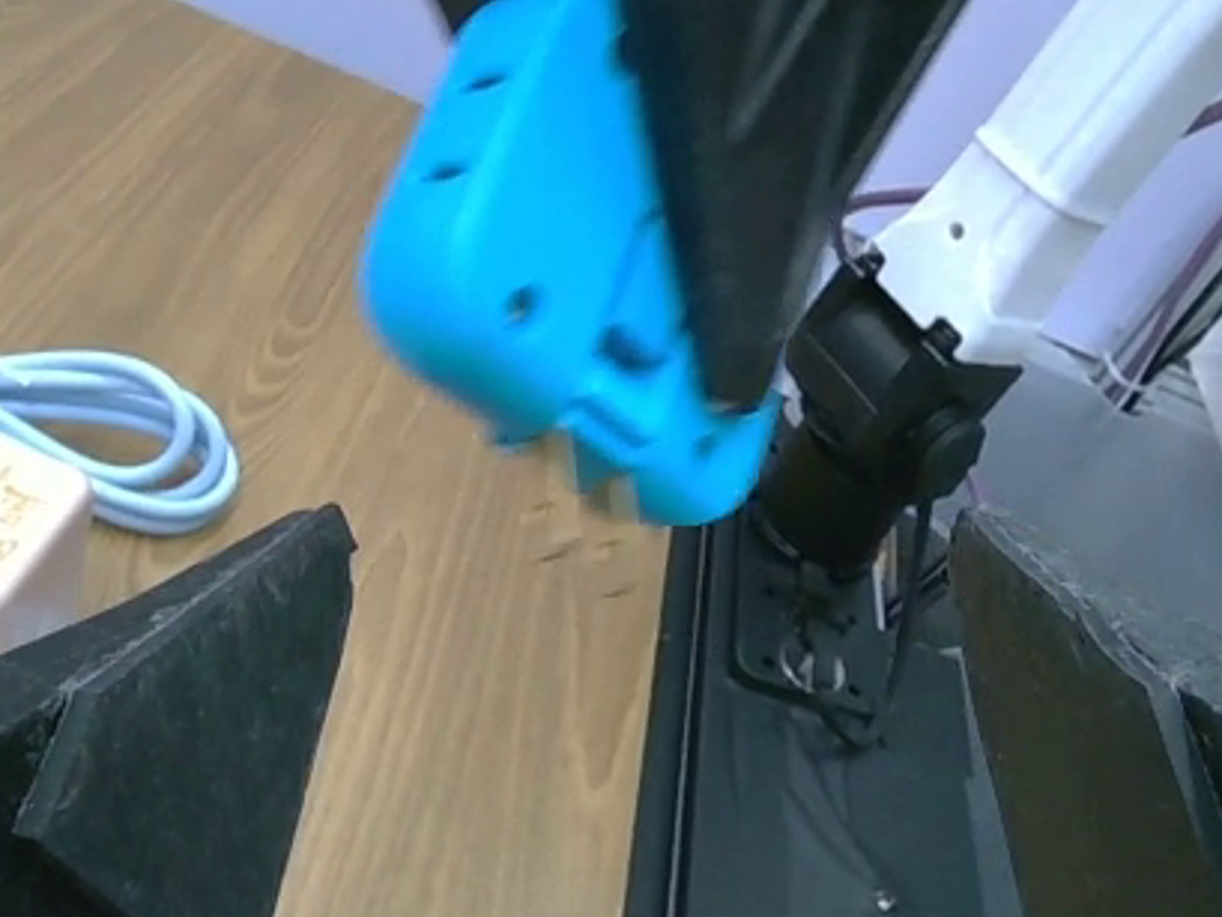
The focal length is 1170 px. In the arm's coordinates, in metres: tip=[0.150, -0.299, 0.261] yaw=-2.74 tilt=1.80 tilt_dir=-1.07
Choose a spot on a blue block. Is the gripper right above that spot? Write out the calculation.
Blue block: pixel (518, 264)
Spot straight below the gripper: below the picture
Gap right in the picture ≈ -0.027 m
Gap up in the picture ≈ 0.001 m
Picture right, in the arm's axes = (cos(yaw), sin(yaw)) = (cos(-2.74), sin(-2.74)) = (-0.920, -0.391)
Picture up, in the arm's axes = (-sin(yaw), cos(yaw)) = (0.391, -0.920)
Move = gap right · picture right + gap up · picture up = -0.027 · (-0.920, -0.391) + 0.001 · (0.391, -0.920) = (0.025, 0.010) m
Target = tip + move = (0.150, -0.299) + (0.025, 0.010) = (0.175, -0.289) m
Distance to move = √(0.025² + 0.010²) = 0.027 m
Lined up (within 0.02 m)? 0.027 ≥ 0.02, so no
